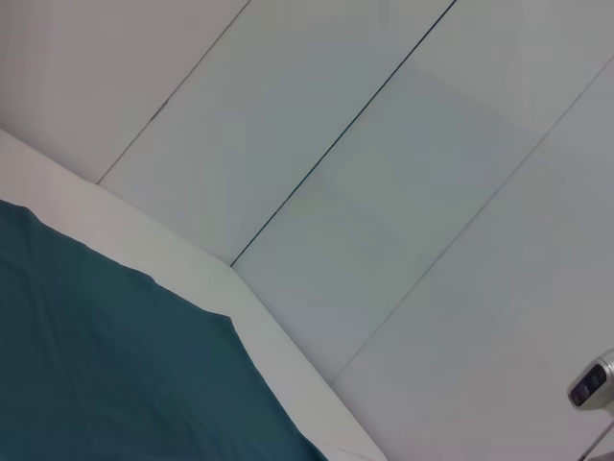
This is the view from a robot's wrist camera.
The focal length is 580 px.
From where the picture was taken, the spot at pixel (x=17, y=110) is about 907 millimeters away.
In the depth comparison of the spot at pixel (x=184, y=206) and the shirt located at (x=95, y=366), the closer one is the shirt located at (x=95, y=366).
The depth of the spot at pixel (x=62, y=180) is 916 millimeters.
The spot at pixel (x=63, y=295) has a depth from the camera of 575 millimeters.
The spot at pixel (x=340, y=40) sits 1169 millimeters from the camera.
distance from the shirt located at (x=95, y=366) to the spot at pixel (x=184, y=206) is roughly 699 millimeters
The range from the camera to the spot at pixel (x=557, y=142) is 1034 millimeters.
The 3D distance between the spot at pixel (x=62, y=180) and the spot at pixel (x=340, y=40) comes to 596 millimeters.
